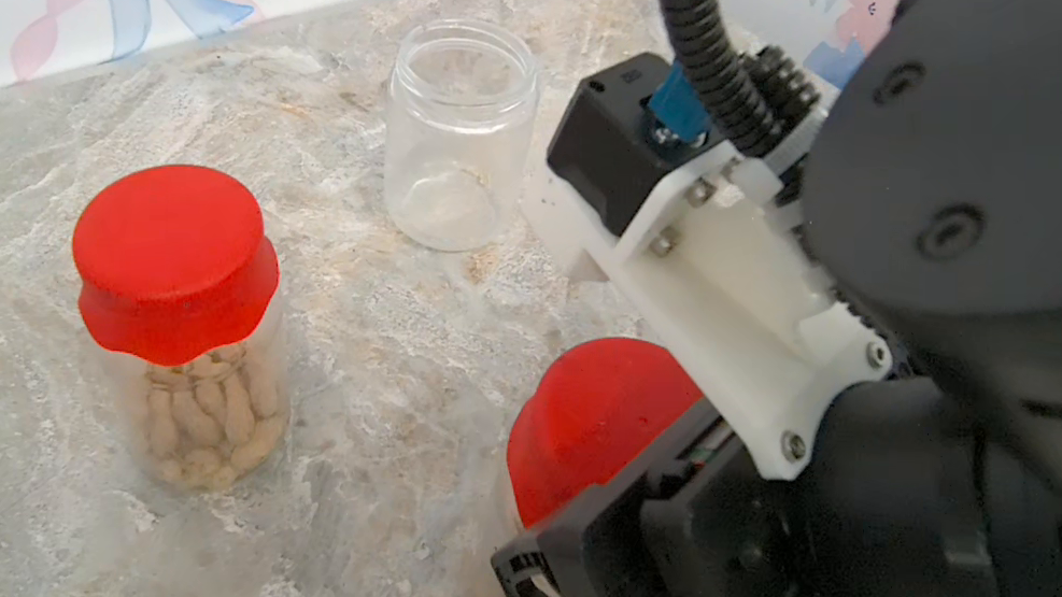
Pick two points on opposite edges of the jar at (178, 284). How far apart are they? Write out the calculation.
Actual span ~ 13.4 cm
Edges: (166, 167), (201, 489)
Apparent span = sqrt((201 - 166)**2 + (489 - 167)**2) = 324 px
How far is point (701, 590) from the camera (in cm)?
14.4
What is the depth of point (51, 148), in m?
0.467
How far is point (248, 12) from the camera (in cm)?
60.8
